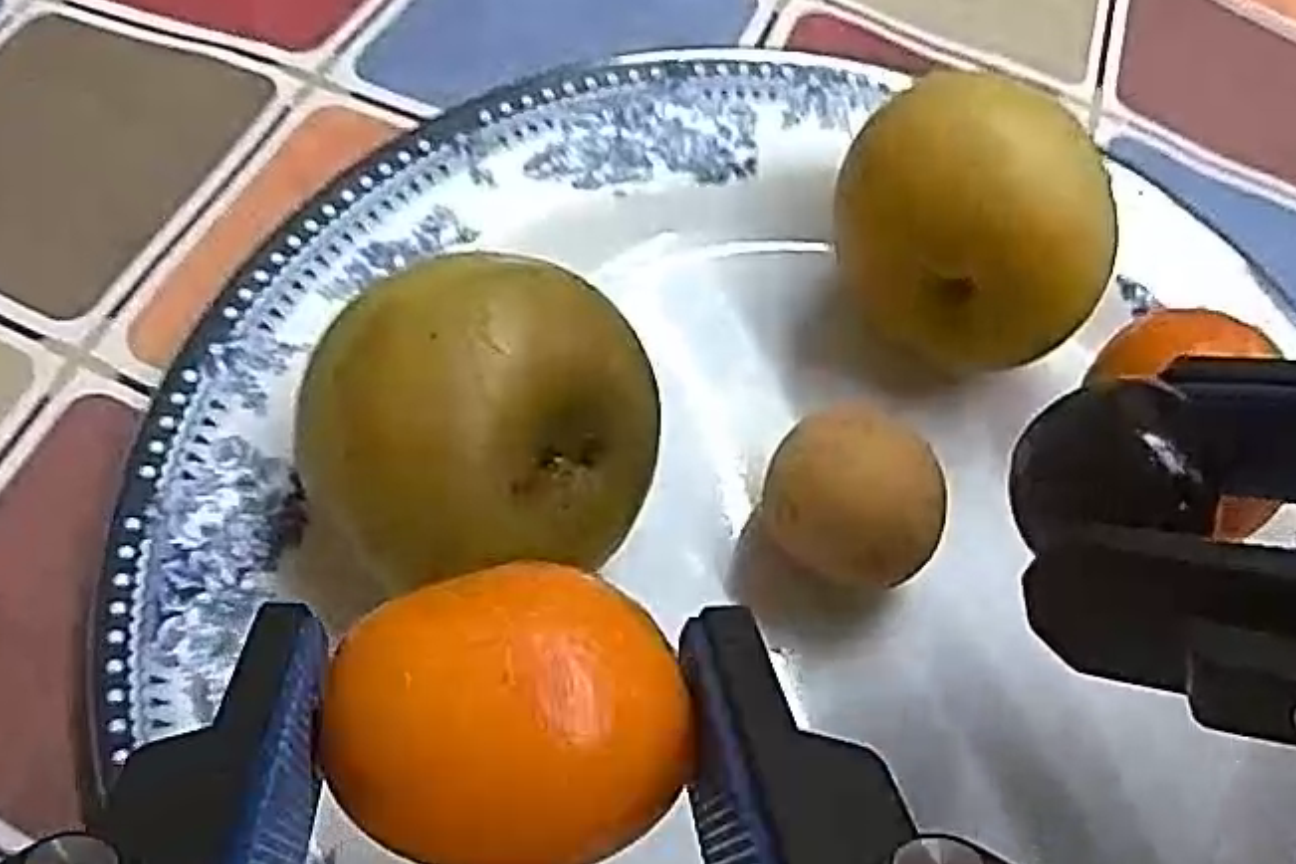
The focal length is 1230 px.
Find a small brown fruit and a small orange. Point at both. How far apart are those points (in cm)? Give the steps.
Small brown fruit: pixel (853, 500), depth: about 16.6 cm
Small orange: pixel (510, 715), depth: about 9.9 cm
Offset across the image: about 4.9 cm
Depth offset = 16.6 - 9.9 = 6.7 cm
Straight-line distance = sqrt(offset across the image^2 + depth offset^2) = sqrt(4.9^2 + 6.7^2) = 8.3 cm
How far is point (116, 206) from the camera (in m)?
0.223
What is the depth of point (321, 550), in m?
0.174
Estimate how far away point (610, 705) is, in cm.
10.1
